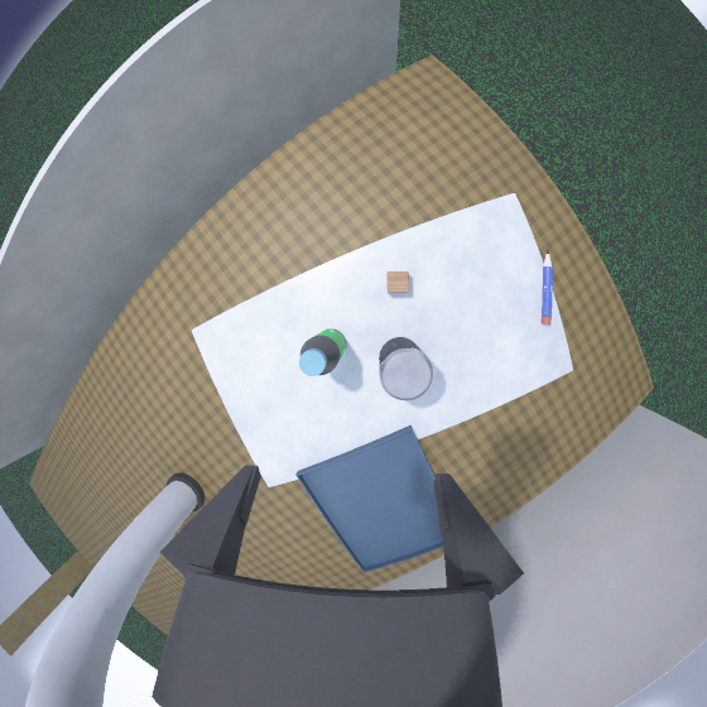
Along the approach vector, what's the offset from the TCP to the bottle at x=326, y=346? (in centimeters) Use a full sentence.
Measured along the approach axis, the fingertips are short of the bottle at x=326, y=346 by 24.8 cm.

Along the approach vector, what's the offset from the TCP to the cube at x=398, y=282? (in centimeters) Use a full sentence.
Measured along the approach axis, the fingertips are short of the cube at x=398, y=282 by 36.0 cm.

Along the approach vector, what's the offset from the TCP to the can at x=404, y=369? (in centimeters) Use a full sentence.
Measured along the approach axis, the fingertips are short of the can at x=404, y=369 by 23.6 cm.

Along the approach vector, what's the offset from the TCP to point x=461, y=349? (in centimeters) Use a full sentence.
Measured along the approach axis, the fingertips are short of point x=461, y=349 by 35.0 cm.

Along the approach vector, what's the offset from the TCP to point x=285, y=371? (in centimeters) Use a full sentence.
Measured along the approach axis, the fingertips are short of point x=285, y=371 by 34.1 cm.

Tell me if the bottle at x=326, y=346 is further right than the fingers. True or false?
false

